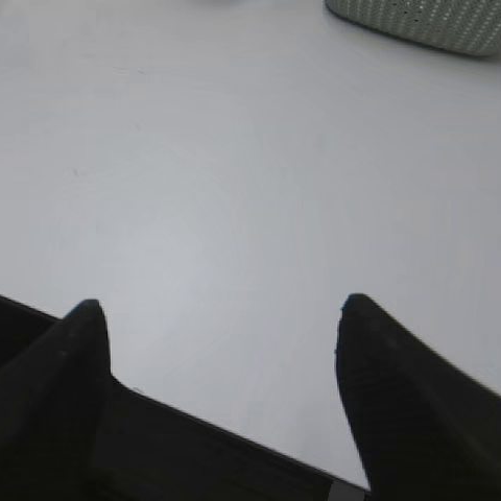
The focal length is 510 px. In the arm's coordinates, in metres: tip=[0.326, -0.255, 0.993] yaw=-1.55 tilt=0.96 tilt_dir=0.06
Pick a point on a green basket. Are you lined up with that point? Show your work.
Green basket: at (438, 19)
Spot straight below the gripper: (241, 452)
Gap right in the image ≈ 0.168 m
Gap up in the image ≈ 0.318 m
Image right, in the arm's axes = (cos(yaw), sin(yaw)) = (cos(-1.55), sin(-1.55)) = (0.021, -1.000)
Image up, in the arm's axes = (-sin(yaw), cos(yaw)) = (1.000, 0.021)
Move = gap right × image right + gap up × image up = 0.168 × (0.021, -1.000) + 0.318 × (1.000, 0.021) = (0.322, -0.161) m
Goal = tip + move = (0.326, -0.255) + (0.322, -0.161) = (0.648, -0.416) m
Distance to move = √(0.322² + (-0.161)²) = 0.360 m
Lined up (within 0.02 m)? 0.360 ≥ 0.02, so no
